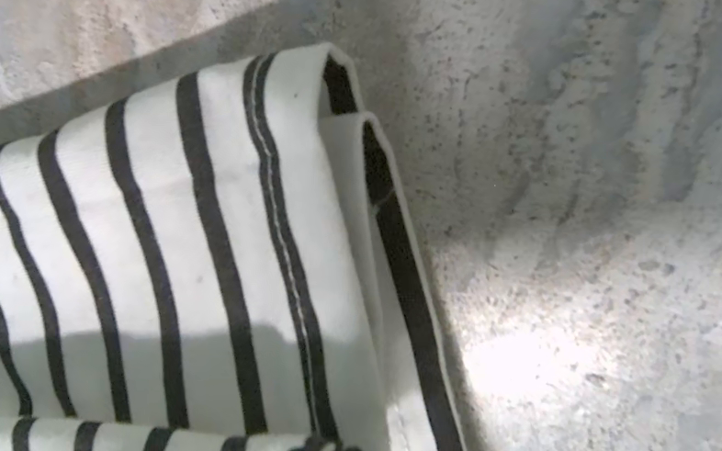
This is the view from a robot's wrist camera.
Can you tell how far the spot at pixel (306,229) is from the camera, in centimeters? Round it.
It's about 11 centimeters away.
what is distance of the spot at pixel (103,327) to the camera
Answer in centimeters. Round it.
Looks like 15 centimeters.
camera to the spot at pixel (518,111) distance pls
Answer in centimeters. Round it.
About 11 centimeters from the camera.
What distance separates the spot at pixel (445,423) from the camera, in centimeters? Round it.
Somewhere near 14 centimeters.
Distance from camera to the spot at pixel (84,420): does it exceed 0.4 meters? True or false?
False
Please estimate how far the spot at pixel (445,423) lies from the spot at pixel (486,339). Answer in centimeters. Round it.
About 2 centimeters apart.
